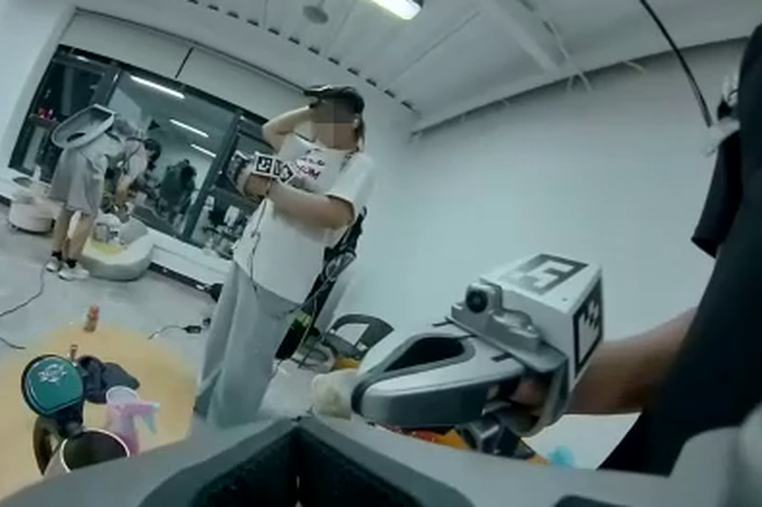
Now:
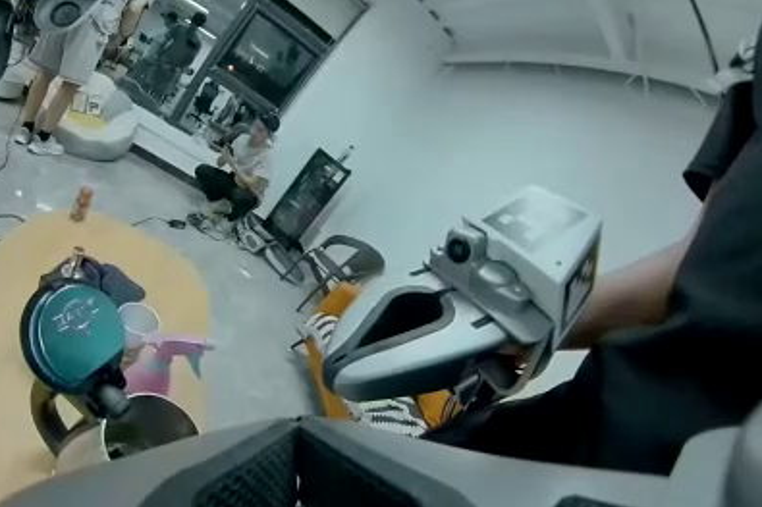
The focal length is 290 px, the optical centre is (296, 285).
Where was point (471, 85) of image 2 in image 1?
[440, 147]
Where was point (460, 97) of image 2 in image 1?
[432, 161]
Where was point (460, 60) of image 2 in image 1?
[424, 126]
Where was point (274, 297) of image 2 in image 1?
[293, 383]
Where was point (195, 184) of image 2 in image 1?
[212, 291]
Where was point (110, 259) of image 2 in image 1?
[114, 359]
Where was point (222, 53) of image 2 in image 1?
[217, 173]
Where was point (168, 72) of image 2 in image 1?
[177, 194]
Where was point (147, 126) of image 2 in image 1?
[162, 246]
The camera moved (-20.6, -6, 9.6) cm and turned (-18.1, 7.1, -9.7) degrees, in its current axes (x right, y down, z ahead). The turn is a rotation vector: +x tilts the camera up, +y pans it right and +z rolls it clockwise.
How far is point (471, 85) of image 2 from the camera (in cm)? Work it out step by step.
Same point in image 1: (440, 147)
Lens distortion: too large to triangulate
Depth ~ 219.0 cm
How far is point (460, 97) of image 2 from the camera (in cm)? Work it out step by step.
Same point in image 1: (432, 161)
Lens distortion: too large to triangulate
Depth ~ 228.0 cm
